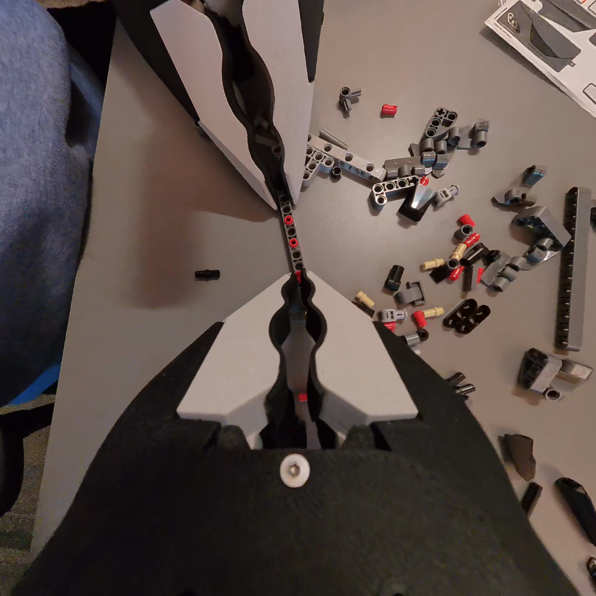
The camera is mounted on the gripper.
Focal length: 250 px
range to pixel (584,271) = 5.9 inches
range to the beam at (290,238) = 6.7 inches
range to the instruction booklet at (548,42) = 6.8 inches
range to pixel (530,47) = 6.8 inches
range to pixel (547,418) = 5.8 inches
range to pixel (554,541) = 5.5 inches
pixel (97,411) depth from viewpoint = 6.6 inches
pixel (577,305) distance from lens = 5.8 inches
